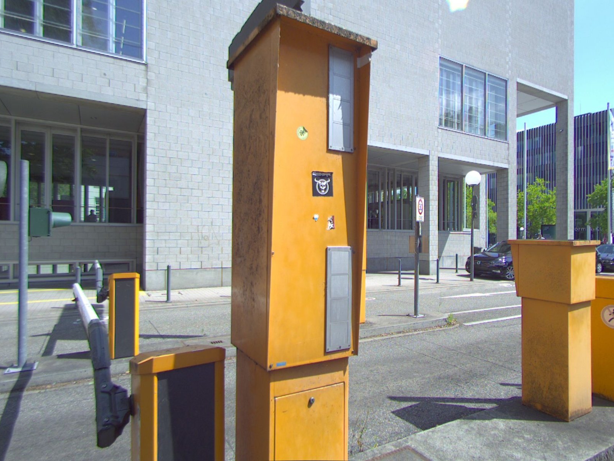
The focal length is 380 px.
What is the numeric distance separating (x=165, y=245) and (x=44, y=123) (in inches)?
219

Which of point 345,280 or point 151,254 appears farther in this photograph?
point 151,254

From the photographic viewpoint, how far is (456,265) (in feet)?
61.0

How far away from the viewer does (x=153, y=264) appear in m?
10.4

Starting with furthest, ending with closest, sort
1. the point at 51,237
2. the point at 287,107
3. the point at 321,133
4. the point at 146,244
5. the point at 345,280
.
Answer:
the point at 51,237 > the point at 146,244 > the point at 345,280 > the point at 287,107 > the point at 321,133

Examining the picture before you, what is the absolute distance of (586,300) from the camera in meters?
3.31

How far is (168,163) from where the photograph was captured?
1059 centimetres

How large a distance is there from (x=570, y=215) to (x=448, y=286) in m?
14.2

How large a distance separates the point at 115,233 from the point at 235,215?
12.3 m

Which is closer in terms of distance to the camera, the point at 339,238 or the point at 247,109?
the point at 247,109

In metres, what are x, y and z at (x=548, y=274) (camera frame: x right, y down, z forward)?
(1.86, 0.32, 2.89)

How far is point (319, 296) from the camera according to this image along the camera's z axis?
9.57 metres

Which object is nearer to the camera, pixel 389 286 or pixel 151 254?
pixel 151 254

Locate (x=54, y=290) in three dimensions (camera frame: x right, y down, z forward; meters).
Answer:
(-6.23, 1.42, 9.41)

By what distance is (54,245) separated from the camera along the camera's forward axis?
11.5 meters

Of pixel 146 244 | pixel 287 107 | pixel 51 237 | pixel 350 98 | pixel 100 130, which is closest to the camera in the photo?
pixel 350 98

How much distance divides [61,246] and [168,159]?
14.5 feet

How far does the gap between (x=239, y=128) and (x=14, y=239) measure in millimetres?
3673

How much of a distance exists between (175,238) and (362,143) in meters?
10.1

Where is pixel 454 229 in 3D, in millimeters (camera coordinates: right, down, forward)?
(7986, -19, 20247)

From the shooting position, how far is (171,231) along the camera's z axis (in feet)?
34.7

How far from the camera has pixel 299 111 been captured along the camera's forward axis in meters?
1.52

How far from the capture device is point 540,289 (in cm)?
294
